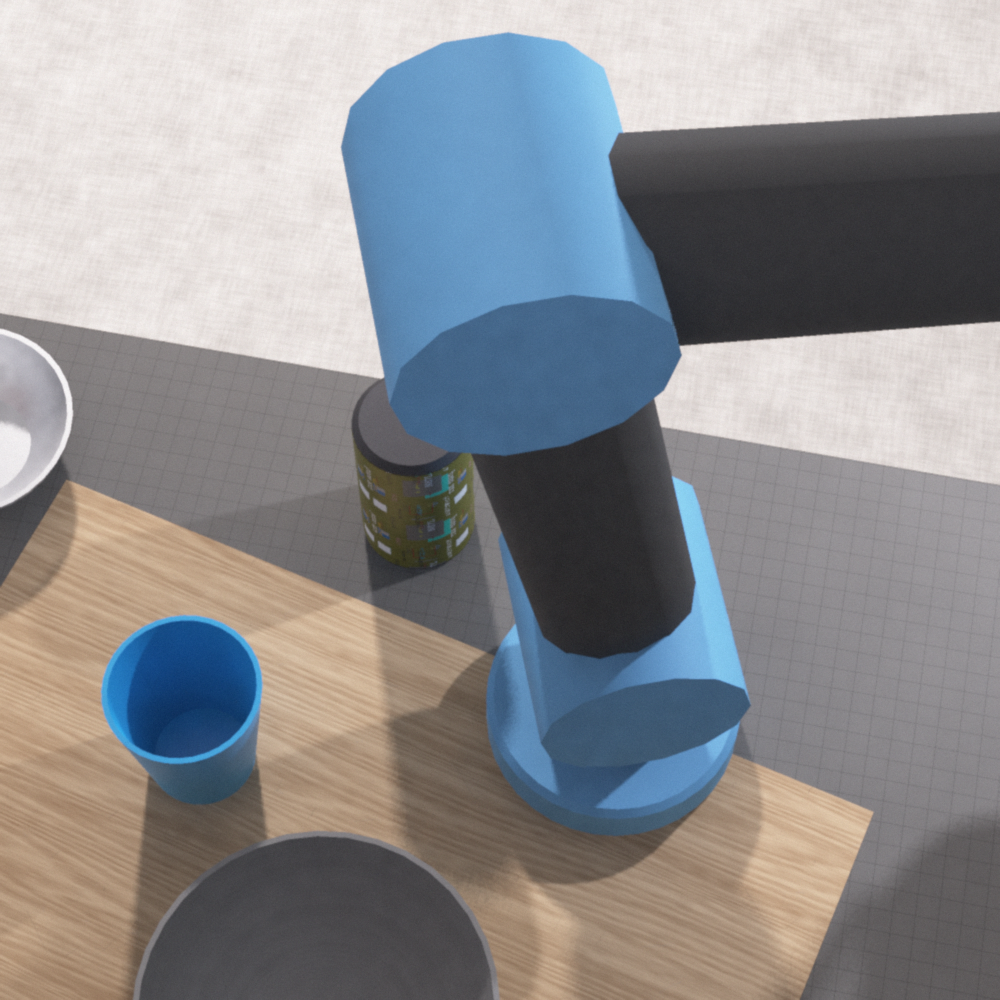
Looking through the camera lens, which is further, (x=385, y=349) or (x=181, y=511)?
(x=181, y=511)

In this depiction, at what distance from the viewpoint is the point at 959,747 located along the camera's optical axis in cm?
127.6

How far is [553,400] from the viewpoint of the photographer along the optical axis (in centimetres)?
83.9

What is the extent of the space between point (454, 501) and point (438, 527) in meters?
0.023

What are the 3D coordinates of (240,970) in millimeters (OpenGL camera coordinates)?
(-138, -250, -1207)

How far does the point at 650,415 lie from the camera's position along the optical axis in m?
0.953

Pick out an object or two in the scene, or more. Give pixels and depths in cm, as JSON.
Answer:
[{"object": "cup", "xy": [187, 705], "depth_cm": 127.8}]

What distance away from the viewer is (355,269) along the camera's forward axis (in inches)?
99.52

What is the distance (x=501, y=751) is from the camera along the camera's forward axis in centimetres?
124.2

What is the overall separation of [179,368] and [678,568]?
0.443 meters

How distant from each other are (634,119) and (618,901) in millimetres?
1540

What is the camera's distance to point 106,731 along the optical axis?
1.282 metres

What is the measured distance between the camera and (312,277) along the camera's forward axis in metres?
2.523

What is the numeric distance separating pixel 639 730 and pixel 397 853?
145 millimetres

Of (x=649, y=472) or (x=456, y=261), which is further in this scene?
(x=649, y=472)

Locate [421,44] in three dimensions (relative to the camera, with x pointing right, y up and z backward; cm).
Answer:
(-9.2, 53.7, -267.6)

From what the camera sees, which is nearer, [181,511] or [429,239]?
[429,239]

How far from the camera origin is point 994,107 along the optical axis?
2631 mm
